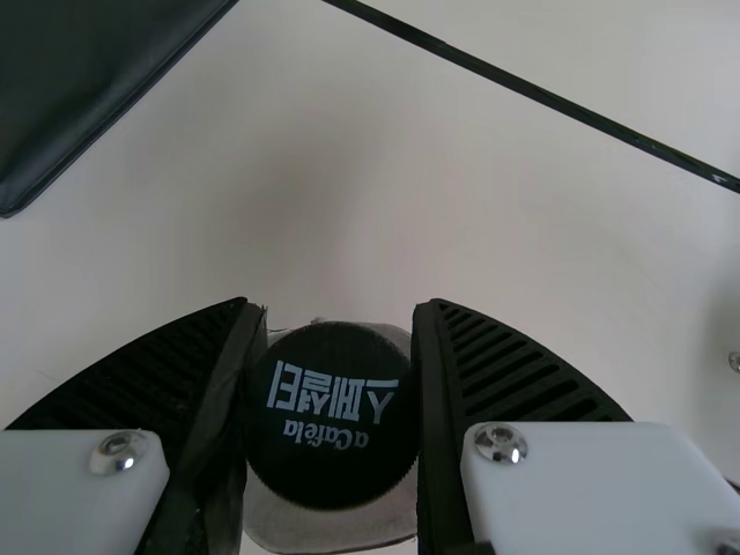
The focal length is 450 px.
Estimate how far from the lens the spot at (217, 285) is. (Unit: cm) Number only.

27.1

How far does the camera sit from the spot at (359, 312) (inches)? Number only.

10.9

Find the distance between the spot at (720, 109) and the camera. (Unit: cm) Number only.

39.5

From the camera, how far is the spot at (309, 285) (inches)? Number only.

11.0

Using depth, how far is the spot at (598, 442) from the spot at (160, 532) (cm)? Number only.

6.4

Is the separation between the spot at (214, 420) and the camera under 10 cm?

Yep.

